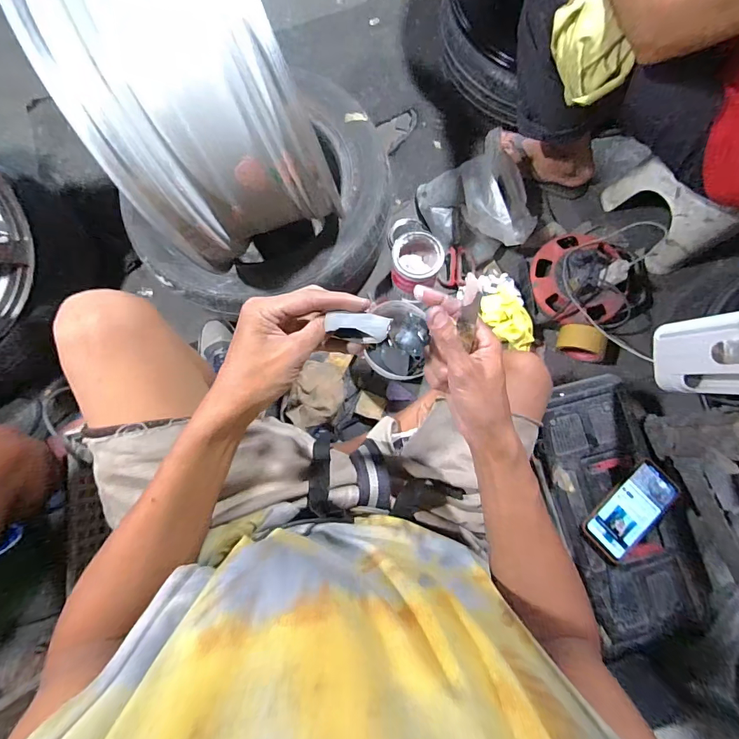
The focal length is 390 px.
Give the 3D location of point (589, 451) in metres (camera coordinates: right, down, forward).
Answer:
(0.366, 0.134, 0.640)

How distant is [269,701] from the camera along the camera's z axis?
0.711 feet

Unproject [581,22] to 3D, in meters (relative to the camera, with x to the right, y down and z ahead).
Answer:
(0.291, -0.476, 0.505)

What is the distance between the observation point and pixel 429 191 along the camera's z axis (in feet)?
2.925

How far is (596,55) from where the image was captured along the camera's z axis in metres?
0.519

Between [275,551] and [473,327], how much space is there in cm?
26.0

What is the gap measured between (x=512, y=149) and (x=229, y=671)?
1.053 meters

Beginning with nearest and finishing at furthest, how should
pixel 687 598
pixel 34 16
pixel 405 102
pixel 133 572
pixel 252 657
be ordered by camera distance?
1. pixel 252 657
2. pixel 133 572
3. pixel 34 16
4. pixel 687 598
5. pixel 405 102

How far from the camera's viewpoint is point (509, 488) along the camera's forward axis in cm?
37.4

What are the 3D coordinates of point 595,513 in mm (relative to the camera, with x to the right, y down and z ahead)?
(363, 229, 623)

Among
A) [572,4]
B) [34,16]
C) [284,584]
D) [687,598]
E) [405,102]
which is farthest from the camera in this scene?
[405,102]

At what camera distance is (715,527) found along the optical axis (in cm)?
60.6

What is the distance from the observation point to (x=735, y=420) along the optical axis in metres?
0.488

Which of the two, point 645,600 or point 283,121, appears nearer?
point 283,121

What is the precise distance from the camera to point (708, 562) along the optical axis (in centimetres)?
67.3

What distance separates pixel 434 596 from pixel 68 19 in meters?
0.684

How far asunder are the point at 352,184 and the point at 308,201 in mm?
227

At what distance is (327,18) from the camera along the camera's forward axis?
1.034 meters

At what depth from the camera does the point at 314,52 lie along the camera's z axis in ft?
3.525

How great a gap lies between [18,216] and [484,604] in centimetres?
95.3

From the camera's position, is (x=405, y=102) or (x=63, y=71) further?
(x=405, y=102)

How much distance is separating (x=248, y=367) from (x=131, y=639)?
0.190 metres
